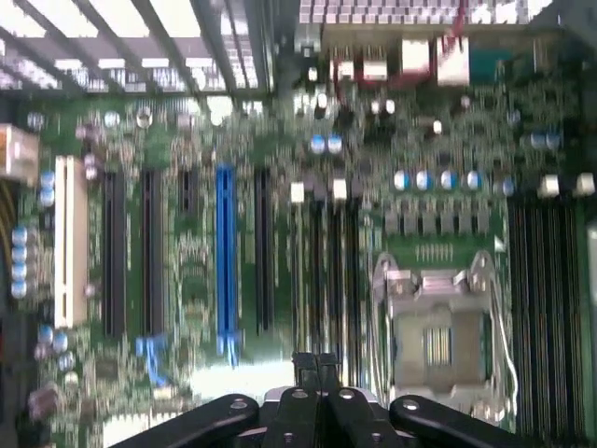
Judge whether the point at (334, 203) lies more than 35 centimetres away from the camera. Write 1 for yes and 0 for no. Answer: 0
How far off is the point at (214, 198) from whoever took this picture? A rough figure will do. Answer: 20 centimetres
the depth at the point at (116, 421)? A rough figure will do. Answer: 19 centimetres
